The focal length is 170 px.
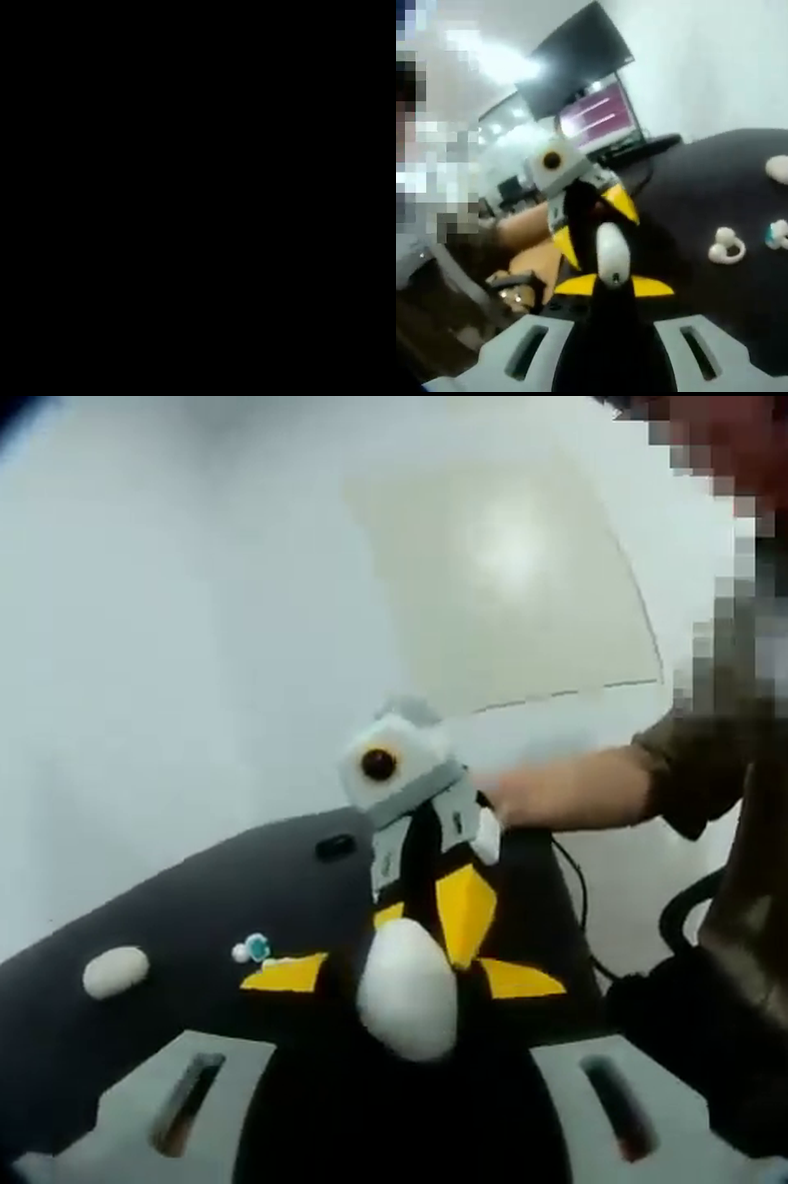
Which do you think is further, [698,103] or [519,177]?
[519,177]

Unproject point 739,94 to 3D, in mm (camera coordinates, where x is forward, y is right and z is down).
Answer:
(401, 559, -410)

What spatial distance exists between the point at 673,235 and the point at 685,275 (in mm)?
54

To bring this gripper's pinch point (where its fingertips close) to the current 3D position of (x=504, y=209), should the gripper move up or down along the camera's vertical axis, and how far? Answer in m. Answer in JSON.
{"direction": "down", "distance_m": 0.130}

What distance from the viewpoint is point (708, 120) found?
703 mm

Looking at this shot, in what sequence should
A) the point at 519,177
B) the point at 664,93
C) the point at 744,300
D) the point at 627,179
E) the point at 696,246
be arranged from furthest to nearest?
the point at 519,177 > the point at 664,93 > the point at 627,179 > the point at 696,246 > the point at 744,300

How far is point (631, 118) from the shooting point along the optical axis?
60.4 centimetres

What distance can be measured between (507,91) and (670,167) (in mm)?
3178

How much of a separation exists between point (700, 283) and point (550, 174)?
0.652 feet

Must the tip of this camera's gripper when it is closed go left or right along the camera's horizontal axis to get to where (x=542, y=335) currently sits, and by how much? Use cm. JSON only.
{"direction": "left", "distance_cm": 4.9}

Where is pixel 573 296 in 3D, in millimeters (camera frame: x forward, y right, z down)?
(81, -11, 53)

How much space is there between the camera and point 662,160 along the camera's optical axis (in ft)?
1.53

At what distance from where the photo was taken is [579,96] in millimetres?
727

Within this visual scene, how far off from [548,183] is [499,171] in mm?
2897

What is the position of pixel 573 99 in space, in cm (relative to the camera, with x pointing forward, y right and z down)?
(73.5, -10.0, -46.0)

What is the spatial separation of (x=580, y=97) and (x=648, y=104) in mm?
936

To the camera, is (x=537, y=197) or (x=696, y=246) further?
(x=537, y=197)

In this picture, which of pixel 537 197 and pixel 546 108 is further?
pixel 537 197

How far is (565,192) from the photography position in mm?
226

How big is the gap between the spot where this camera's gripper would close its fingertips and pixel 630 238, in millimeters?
59

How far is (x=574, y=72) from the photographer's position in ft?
1.97

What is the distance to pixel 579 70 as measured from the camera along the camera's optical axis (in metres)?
0.59

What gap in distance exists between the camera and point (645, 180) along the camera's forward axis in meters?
0.35

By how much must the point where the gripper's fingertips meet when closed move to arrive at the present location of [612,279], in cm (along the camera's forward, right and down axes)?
(-2.6, -1.6, -0.4)

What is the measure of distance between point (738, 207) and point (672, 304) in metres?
0.13

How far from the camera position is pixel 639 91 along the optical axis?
141.8 cm

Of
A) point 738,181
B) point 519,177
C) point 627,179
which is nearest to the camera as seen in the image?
point 738,181
